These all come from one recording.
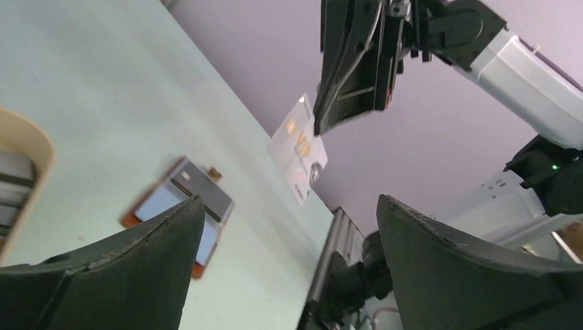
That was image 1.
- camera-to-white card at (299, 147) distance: 22.8 centimeters
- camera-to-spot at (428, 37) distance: 31.3 centimeters
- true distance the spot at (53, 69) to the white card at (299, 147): 33.3 centimeters
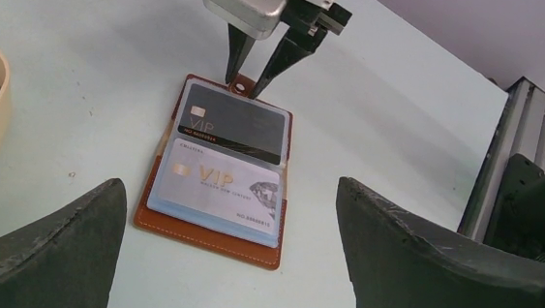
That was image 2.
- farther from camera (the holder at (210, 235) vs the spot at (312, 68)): the spot at (312, 68)
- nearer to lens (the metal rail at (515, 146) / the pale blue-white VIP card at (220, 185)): the pale blue-white VIP card
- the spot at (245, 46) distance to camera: 32.0 centimeters
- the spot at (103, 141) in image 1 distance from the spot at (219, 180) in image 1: 17.1 centimeters
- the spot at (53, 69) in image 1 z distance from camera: 35.0 centimeters
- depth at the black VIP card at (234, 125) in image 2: 33.8 centimeters
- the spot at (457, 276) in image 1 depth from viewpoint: 7.6 centimeters
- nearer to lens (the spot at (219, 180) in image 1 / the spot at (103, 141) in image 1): the spot at (103, 141) in image 1
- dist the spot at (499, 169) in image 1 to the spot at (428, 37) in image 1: 52.6 centimeters
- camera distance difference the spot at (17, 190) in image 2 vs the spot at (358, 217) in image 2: 12.2 centimeters
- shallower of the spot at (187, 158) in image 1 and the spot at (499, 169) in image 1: the spot at (187, 158) in image 1
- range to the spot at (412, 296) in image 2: 9.1 centimeters
